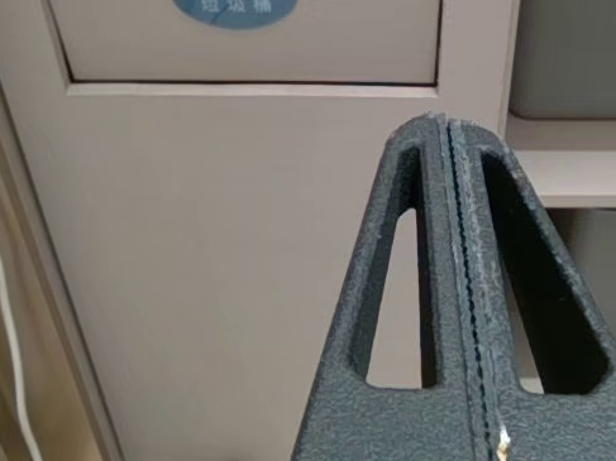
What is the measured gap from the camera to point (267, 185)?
0.701 meters

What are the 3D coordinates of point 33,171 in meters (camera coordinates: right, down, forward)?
(-0.226, -0.050, 0.699)

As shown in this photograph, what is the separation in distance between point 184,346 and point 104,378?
0.102 metres

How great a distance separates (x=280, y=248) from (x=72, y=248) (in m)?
0.185

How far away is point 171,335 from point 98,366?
95 mm

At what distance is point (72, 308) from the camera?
81.2 centimetres

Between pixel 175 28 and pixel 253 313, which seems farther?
pixel 253 313

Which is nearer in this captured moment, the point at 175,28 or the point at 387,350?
the point at 175,28

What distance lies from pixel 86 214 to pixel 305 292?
21.2 centimetres

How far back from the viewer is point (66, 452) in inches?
35.07

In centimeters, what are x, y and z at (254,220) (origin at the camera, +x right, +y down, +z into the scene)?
(-4.6, -1.0, 73.1)

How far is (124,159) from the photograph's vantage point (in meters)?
0.688

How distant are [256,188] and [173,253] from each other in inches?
4.28

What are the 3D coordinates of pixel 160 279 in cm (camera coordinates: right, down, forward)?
(-13.6, 4.5, 78.3)

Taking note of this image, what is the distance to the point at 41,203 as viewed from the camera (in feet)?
2.371

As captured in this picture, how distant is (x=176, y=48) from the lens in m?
0.630

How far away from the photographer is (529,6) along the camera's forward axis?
713 millimetres

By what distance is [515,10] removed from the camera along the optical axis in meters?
0.598

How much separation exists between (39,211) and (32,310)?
0.091 meters

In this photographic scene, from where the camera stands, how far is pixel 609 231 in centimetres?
86.8
